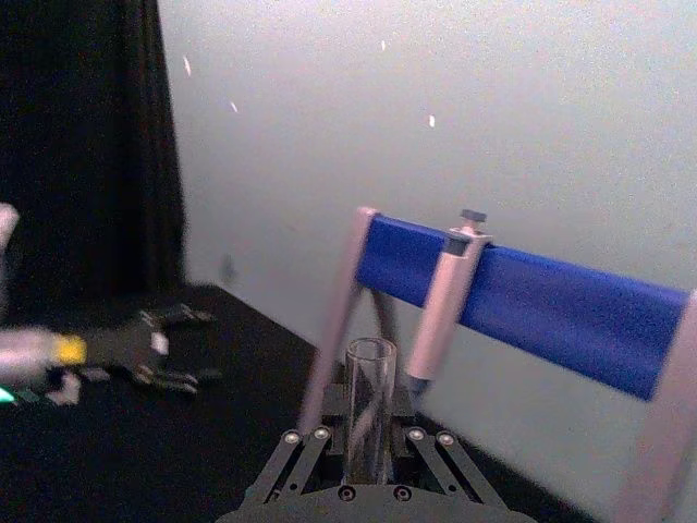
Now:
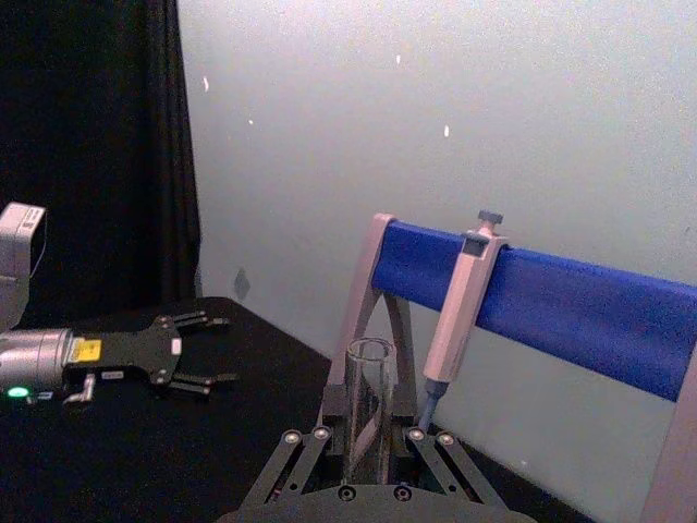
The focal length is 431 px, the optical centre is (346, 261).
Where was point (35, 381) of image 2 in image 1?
[18, 384]
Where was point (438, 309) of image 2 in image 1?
[422, 307]
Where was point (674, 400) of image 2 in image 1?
[647, 398]
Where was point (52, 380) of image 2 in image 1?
[35, 382]
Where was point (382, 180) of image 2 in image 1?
[368, 171]
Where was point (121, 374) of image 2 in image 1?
[107, 376]
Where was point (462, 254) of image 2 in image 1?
[445, 253]
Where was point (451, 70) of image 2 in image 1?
[437, 61]
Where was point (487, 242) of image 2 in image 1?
[470, 241]
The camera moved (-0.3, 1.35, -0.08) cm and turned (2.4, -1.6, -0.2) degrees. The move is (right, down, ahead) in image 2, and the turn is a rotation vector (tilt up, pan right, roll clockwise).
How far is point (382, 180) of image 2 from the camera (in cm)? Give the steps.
Same point in image 1: (368, 171)
Lens distortion: small
Corrected for the turn = (368, 171) rotated by (-2.4, 1.6, 0.2) degrees = (380, 190)
Shift in y = 190 - 180 = 10 px
Pixels from centre = 190 - 261 = -71 px
Depth = (focal length * move down - pixels from centre * move ahead) / shift = (431 * 1.35 - (-71) * (-0.08)) / 10 = (581.85 - 5.68) / 10 = 576.17 / 10 = 57.6 cm
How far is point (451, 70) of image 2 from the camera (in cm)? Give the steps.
Same point in image 1: (437, 61)
Lens distortion: small
Corrected for the turn = (437, 61) rotated by (-2.4, 1.6, 0.2) degrees = (449, 82)
Shift in y = 82 - 70 = 12 px
Pixels from centre = 82 - 261 = -179 px
Depth = (focal length * move down - pixels from centre * move ahead) / shift = (431 * 1.35 - (-179) * (-0.08)) / 12 = (581.85 - 14.32) / 12 = 567.53 / 12 = 47.3 cm
